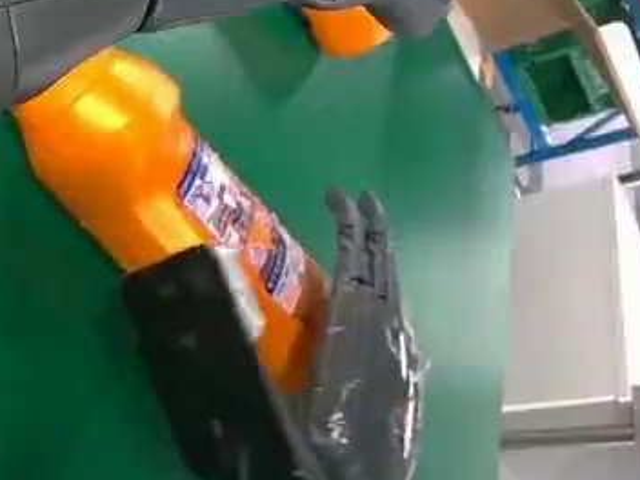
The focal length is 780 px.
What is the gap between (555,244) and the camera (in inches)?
63.22

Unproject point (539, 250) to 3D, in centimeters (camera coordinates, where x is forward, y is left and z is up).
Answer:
(160.9, -43.4, -1.7)

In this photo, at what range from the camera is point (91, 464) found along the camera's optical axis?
363 mm

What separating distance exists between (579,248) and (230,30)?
121.2 cm

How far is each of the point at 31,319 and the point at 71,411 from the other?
0.05 metres

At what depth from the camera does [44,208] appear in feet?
1.19

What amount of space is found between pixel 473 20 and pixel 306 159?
48.1cm

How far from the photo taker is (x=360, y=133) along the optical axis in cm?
65.6

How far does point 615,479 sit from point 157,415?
3.793 ft

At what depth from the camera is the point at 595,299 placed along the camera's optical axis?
147.7 cm

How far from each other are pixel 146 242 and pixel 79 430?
9.3 centimetres

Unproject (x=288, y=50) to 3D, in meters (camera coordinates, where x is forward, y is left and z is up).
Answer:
(0.580, 0.025, 0.143)

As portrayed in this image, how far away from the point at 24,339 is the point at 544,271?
4.431 feet

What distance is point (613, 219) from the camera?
1.60m

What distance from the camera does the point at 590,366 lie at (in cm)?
136.9

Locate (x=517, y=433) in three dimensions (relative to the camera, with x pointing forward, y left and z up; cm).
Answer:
(136.1, -32.7, -32.3)

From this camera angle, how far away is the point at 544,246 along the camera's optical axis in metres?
1.61

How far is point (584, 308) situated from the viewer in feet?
4.83
